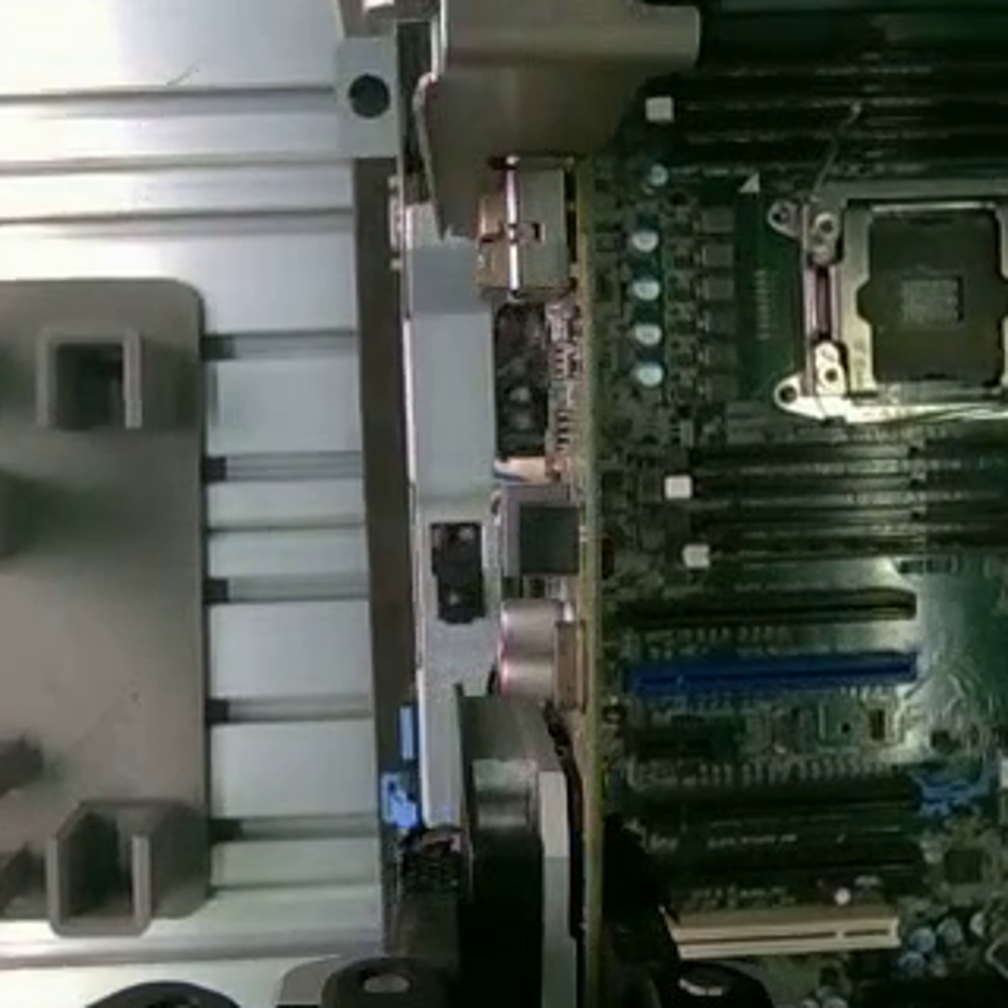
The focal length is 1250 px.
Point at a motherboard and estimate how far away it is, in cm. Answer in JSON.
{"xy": [978, 376], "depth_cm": 39.0}
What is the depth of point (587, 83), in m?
0.125
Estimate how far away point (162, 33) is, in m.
0.400
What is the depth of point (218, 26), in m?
0.400
